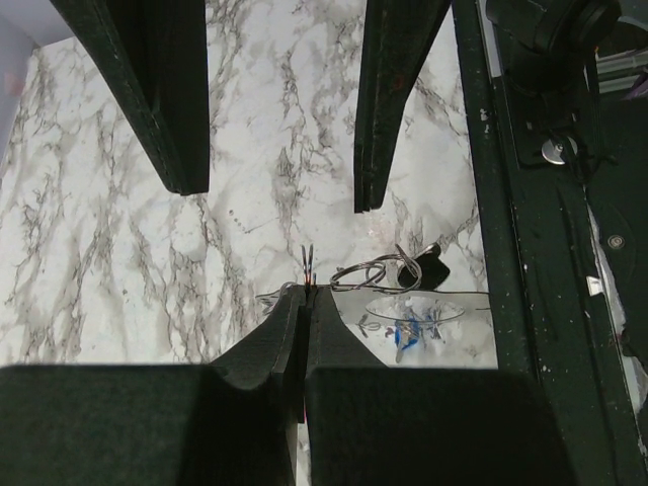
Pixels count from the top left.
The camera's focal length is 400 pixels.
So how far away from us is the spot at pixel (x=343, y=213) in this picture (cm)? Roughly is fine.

43

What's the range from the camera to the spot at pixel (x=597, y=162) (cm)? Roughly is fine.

35

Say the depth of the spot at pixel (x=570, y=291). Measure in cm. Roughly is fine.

34

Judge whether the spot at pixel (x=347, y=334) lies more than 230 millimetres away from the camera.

Nope.

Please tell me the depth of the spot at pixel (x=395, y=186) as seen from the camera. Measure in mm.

416

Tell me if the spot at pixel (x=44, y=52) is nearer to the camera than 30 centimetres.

Nope.

